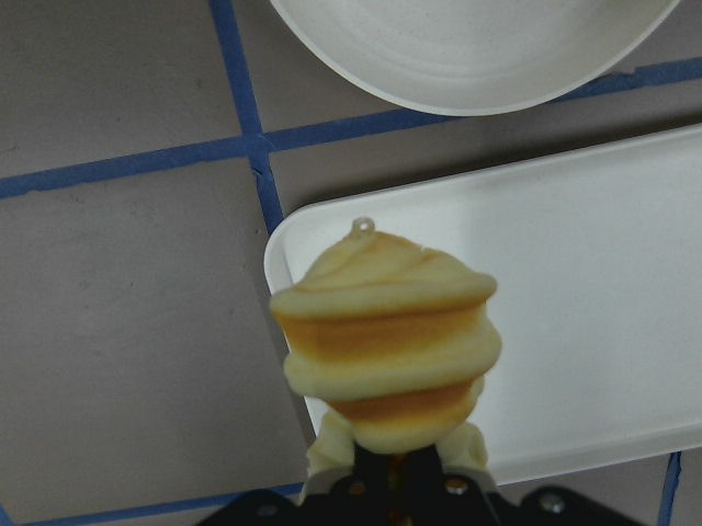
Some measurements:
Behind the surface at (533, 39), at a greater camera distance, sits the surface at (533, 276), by 6 centimeters.
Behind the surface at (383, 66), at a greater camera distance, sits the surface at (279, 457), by 12 centimeters.
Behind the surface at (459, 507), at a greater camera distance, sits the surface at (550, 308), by 19 centimeters.
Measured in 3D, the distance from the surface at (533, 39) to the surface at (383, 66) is 7 centimeters.
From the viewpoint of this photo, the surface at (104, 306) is 29 centimeters away.
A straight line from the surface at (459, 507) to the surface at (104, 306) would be 24 centimeters long.
